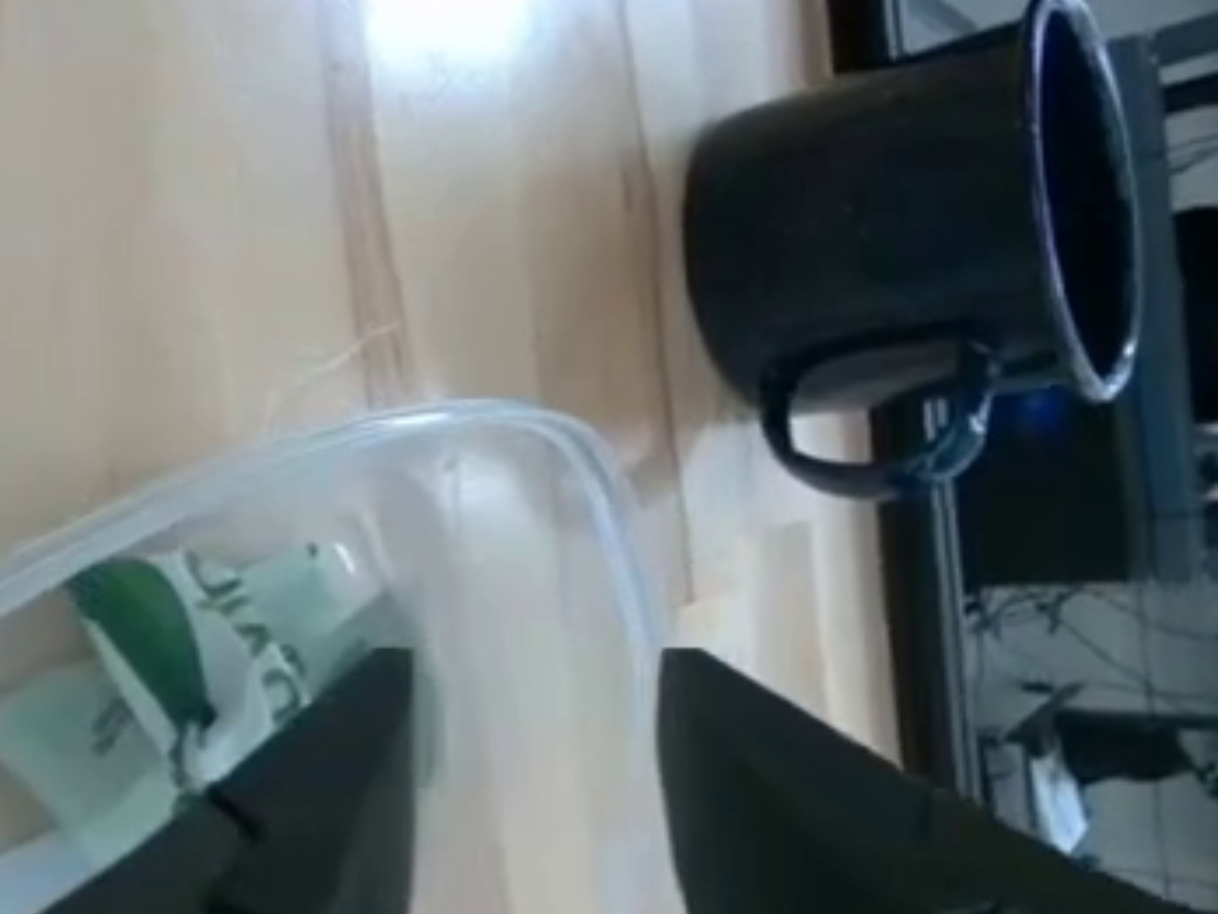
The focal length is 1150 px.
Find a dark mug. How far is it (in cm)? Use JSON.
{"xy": [908, 218], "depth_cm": 26.3}
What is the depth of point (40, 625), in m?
0.16
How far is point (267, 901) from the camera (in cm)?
6.1
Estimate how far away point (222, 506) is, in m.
0.18
